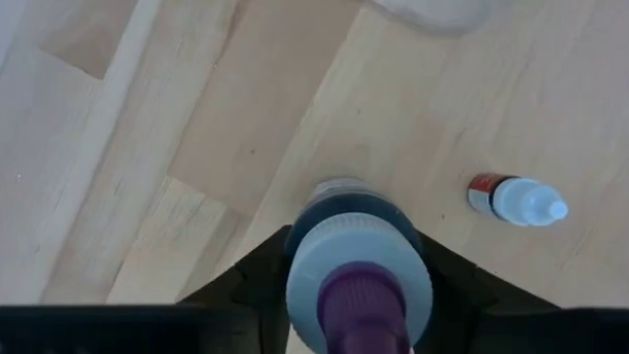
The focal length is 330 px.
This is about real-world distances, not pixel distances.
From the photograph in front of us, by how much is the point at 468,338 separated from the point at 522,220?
0.254ft

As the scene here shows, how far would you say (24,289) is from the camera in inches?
6.56

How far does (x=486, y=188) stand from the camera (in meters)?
0.14

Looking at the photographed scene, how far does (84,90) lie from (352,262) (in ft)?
0.53

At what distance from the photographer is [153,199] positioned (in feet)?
0.53

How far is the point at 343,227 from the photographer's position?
68 millimetres

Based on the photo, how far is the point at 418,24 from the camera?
0.15 meters

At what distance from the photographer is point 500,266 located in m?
0.15

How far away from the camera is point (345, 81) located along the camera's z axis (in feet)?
0.50

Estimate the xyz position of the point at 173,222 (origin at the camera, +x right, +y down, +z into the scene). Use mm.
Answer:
(-68, 22, 161)

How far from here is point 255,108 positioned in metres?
0.16

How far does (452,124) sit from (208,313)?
143 mm

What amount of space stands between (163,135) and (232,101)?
3.7cm

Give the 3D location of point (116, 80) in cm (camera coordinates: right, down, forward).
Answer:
(-9.4, -4.6, 15.8)

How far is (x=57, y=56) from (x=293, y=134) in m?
0.12

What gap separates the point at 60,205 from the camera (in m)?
0.16

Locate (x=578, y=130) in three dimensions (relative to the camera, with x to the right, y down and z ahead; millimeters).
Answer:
(120, -21, 150)

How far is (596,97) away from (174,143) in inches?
7.70
